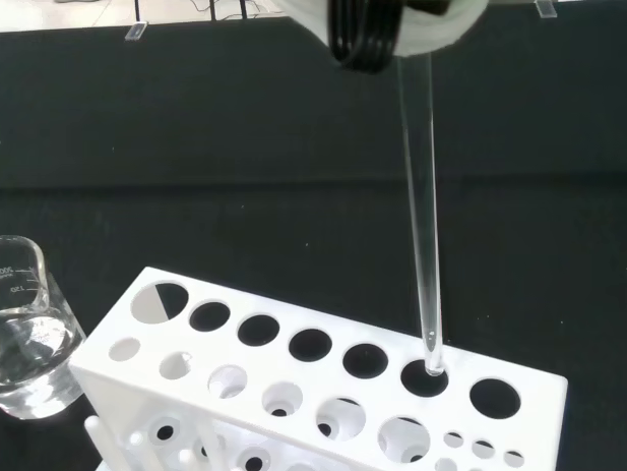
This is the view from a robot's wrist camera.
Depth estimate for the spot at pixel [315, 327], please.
about 0.316 m
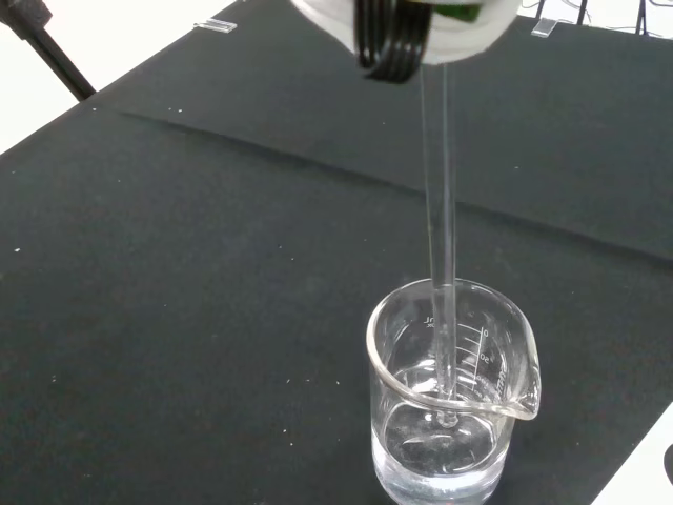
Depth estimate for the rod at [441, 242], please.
about 0.448 m
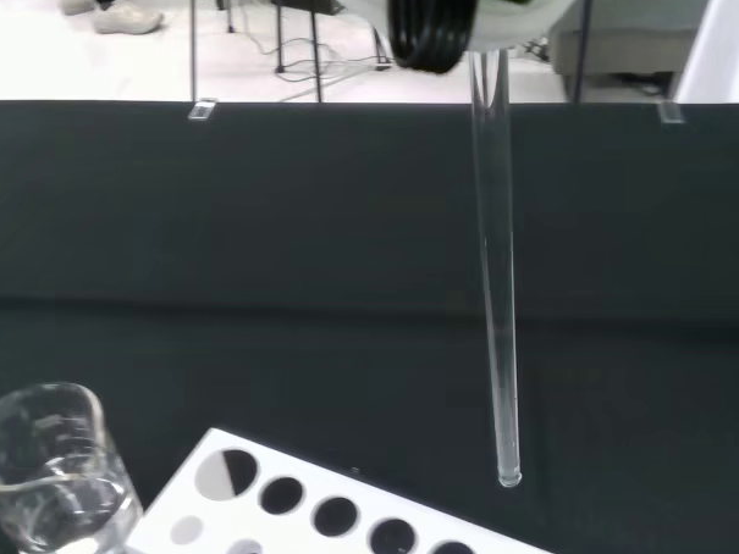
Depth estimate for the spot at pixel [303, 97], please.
about 2.354 m
